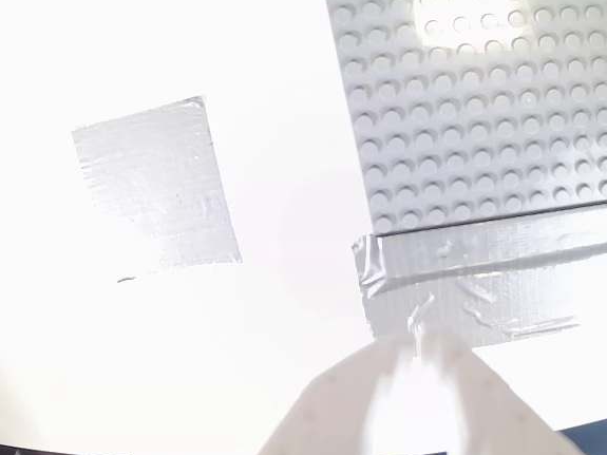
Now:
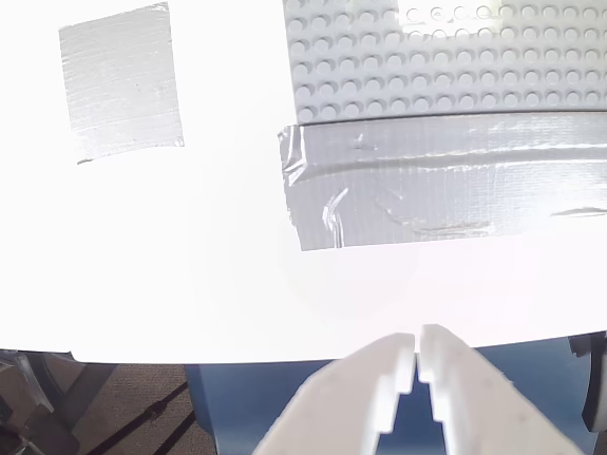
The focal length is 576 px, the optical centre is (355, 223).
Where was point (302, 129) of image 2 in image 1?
[380, 240]
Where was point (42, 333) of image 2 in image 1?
[101, 439]
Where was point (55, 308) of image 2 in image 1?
[112, 419]
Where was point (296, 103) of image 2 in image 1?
[371, 211]
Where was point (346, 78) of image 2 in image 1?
[428, 180]
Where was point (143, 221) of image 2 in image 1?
[203, 339]
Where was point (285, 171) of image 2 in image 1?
[363, 284]
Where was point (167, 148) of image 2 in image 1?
[222, 265]
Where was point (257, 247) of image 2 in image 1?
[335, 360]
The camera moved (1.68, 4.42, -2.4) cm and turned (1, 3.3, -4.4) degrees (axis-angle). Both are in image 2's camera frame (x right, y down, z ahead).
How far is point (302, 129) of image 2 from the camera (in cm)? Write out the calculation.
Same point in image 1: (380, 240)
Lens distortion: small
Without the rotation = (380, 240) rotated by (-1, -3.3, 4.4) degrees = (345, 251)
Disparity in y = 251 - 129 = 122 px
Pixels from centre = 251 - 223 = 28 px
Depth = (focal length * move down - pixels from centre * move ahead) / disparity = (576 * 4.42 - 28 * (-2.4)) / 122 = (2545.92 - (-67.2)) / 122 = 2613.12 / 122 = 21.4 cm
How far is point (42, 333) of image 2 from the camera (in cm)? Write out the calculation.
Same point in image 1: (101, 439)
Lens distortion: too large to triangulate
Depth: about 25.6 cm
